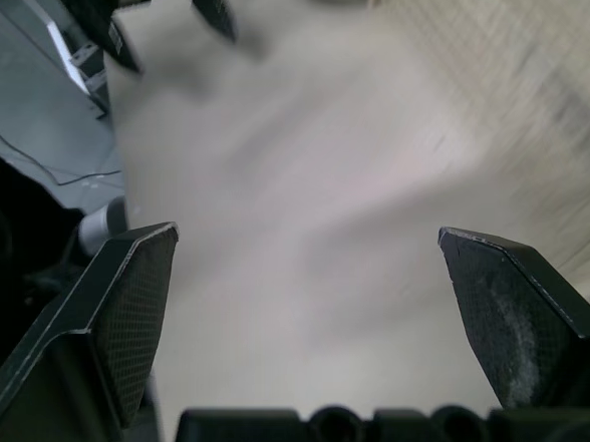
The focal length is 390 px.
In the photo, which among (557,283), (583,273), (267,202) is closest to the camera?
(557,283)

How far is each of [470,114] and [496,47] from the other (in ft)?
0.178

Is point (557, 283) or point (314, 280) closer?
point (557, 283)

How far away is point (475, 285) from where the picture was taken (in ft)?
0.281

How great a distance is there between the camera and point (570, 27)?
0.244m

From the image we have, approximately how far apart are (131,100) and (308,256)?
0.221 meters

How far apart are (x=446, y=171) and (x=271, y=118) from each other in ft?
0.420

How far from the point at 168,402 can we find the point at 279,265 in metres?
0.104

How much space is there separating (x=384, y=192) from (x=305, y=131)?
7.4cm

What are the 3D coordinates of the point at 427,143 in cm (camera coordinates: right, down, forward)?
(8.2, -4.8, 24.3)

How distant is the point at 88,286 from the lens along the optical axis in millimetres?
65

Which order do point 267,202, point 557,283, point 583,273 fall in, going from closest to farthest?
point 557,283, point 583,273, point 267,202

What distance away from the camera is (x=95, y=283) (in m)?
0.066

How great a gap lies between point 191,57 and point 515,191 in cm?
27.3

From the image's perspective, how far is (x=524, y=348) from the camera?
0.069m

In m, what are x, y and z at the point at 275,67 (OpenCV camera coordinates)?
(-0.016, -0.120, 0.304)

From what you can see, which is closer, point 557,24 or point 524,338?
point 524,338

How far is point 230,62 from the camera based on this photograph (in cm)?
32.0

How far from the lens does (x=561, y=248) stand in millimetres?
196

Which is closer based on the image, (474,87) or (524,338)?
(524,338)

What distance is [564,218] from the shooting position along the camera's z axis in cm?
20.1

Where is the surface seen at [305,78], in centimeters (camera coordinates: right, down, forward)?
(0.8, -10.7, 29.2)

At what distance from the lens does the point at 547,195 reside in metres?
0.209
